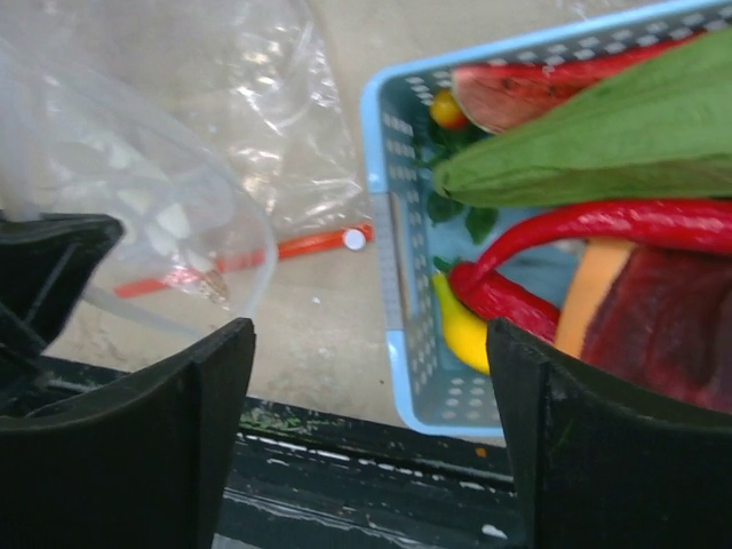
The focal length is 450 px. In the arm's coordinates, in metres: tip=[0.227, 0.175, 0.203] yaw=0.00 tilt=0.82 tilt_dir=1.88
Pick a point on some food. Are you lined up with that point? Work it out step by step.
Food: at (463, 331)
Going straight down, the gripper lands at: (449, 273)
Offset right in the picture ≈ 0.011 m
Offset up in the picture ≈ -0.038 m
Picture right, in the arm's axes = (cos(yaw), sin(yaw)) = (cos(0.00), sin(0.00)) = (1.000, 0.000)
Picture up, in the arm's axes = (-sin(yaw), cos(yaw)) = (0.000, 1.000)
Move = offset right × picture right + offset up × picture up = 0.011 × (1.000, 0.000) + (-0.038) × (0.000, 1.000) = (0.011, -0.038) m
Target = tip + move = (0.227, 0.175) + (0.011, -0.038) = (0.238, 0.137) m
Distance to move = √(0.011² + (-0.038)²) = 0.040 m
Lined up (within 0.02 m)? 0.040 ≥ 0.02, so no
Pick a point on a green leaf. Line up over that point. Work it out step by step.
Green leaf: at (443, 208)
Going straight down, the gripper lands at: (449, 273)
Offset right in the picture ≈ -0.007 m
Offset up in the picture ≈ 0.044 m
Picture right, in the arm's axes = (cos(yaw), sin(yaw)) = (cos(0.00), sin(0.00)) = (1.000, 0.000)
Picture up, in the arm's axes = (-sin(yaw), cos(yaw)) = (0.000, 1.000)
Move = offset right × picture right + offset up × picture up = -0.007 × (1.000, 0.000) + 0.044 × (0.000, 1.000) = (-0.007, 0.044) m
Target = tip + move = (0.227, 0.175) + (-0.007, 0.044) = (0.220, 0.219) m
Distance to move = √((-0.007)² + 0.044²) = 0.045 m
Lined up before the move (within 0.02 m)? 0.045 ≥ 0.02, so no
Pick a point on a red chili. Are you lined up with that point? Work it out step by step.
Red chili: at (677, 223)
Going straight down, the gripper lands at: (449, 273)
Offset right in the picture ≈ 0.119 m
Offset up in the picture ≈ 0.034 m
Picture right, in the arm's axes = (cos(yaw), sin(yaw)) = (cos(0.00), sin(0.00)) = (1.000, 0.000)
Picture up, in the arm's axes = (-sin(yaw), cos(yaw)) = (0.000, 1.000)
Move = offset right × picture right + offset up × picture up = 0.119 × (1.000, 0.000) + 0.034 × (0.000, 1.000) = (0.119, 0.034) m
Target = tip + move = (0.227, 0.175) + (0.119, 0.034) = (0.346, 0.209) m
Distance to move = √(0.119² + 0.034²) = 0.124 m
Lined up (within 0.02 m)? 0.124 ≥ 0.02, so no
